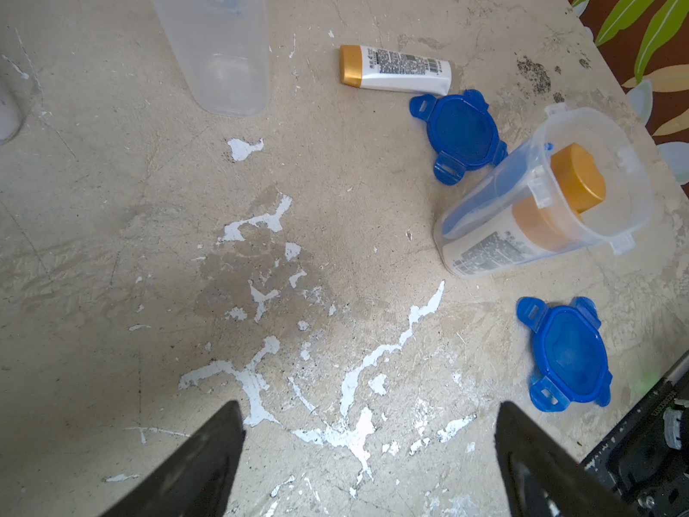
Q: Report the longest visible dimension of the small toothpaste tube @ x=376, y=69.
[A] 0.08 m [B] 0.12 m
A: B
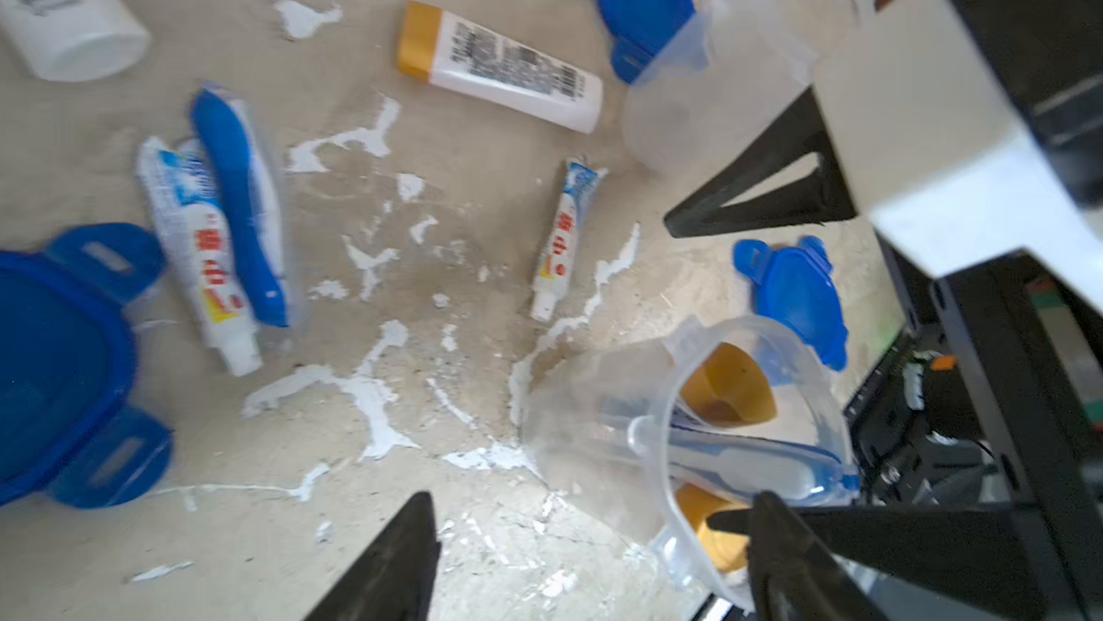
Q: Report the longest visible dimension of the toothpaste tube @ x=173, y=173.
[A] 0.10 m [B] 0.06 m
A: A
